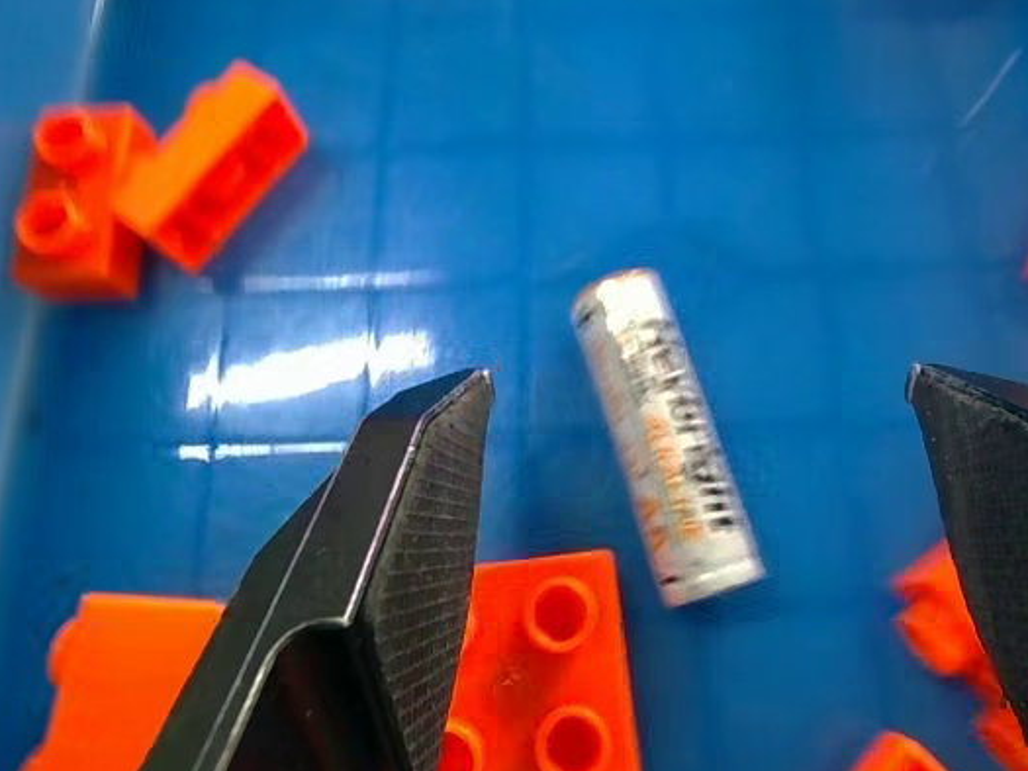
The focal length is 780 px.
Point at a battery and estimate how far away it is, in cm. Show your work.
Pixel: (690, 507)
Endpoints: (611, 277), (717, 594)
Size in pixels = √((717 - 611)² + (594 - 277)²) = 334 px
Physical size ≈ 5.0 cm
Distance = focal length × physical size / size in pixels = 780 × 5.0 / 334 = 11.7 cm
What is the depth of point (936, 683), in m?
0.114
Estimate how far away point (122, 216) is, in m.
0.125
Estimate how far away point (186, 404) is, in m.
0.129
